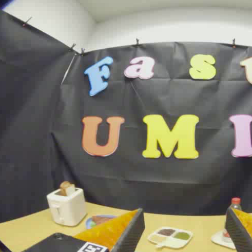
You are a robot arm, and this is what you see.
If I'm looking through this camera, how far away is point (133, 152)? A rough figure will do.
Approx. 1.09 m
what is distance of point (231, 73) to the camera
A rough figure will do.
Approx. 0.99 m
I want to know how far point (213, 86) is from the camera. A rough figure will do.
Approx. 1.01 m
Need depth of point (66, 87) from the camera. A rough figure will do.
Approx. 1.34 m
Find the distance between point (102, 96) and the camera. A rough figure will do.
Approx. 1.29 m
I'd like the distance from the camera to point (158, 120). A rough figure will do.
Approx. 1.09 m
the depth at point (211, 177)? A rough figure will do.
Approx. 0.86 m
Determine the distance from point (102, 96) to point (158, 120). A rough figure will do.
Approx. 0.51 m
